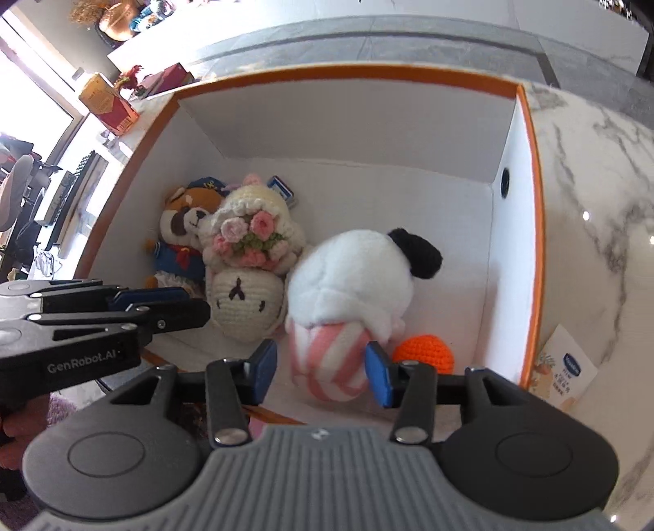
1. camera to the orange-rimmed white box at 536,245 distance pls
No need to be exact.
Approx. 11 cm.
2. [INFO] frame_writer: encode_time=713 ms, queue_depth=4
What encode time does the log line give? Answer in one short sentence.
The encode time is 713 ms.
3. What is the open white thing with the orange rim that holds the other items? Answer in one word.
Box
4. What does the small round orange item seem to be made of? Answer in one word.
Yarn
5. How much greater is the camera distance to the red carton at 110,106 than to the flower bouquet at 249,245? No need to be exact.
Approx. 20 cm.
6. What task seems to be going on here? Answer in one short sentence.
A gripper seems to be picking up or putting down soft toys in a box.
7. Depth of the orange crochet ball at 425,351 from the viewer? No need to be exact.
Approx. 18 cm.
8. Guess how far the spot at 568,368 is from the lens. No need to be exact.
Approx. 17 cm.
